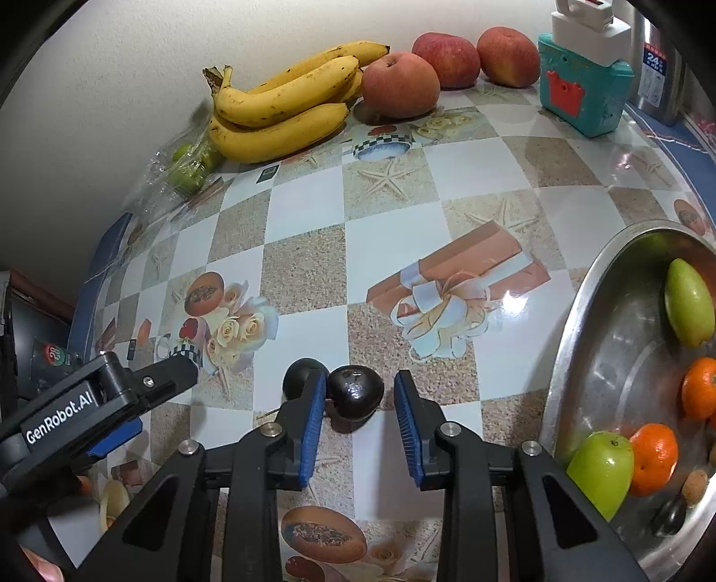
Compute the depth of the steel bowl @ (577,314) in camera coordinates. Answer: 8.7 cm
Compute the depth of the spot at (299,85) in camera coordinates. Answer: 18.5 cm
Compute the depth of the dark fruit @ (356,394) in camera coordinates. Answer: 11.9 cm
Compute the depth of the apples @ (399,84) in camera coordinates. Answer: 16.8 cm
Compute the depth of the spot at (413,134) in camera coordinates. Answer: 19.4 cm
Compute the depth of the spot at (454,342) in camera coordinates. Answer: 13.2 cm
